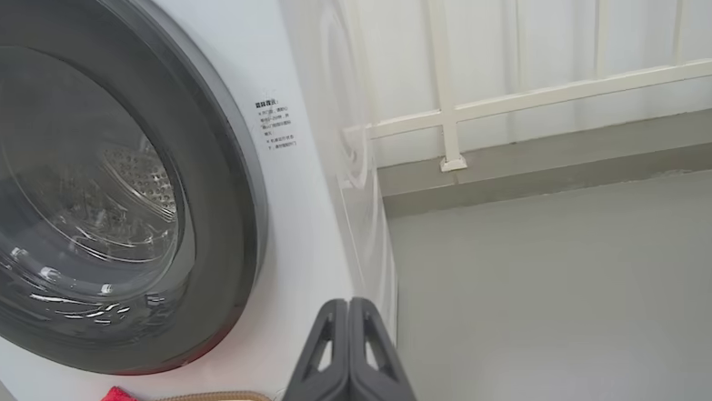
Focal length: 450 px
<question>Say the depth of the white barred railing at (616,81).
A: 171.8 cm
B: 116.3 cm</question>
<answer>B</answer>
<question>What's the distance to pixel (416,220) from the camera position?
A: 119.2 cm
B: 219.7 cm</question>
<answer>A</answer>
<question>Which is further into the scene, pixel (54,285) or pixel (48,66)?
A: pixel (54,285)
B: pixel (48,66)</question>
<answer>A</answer>
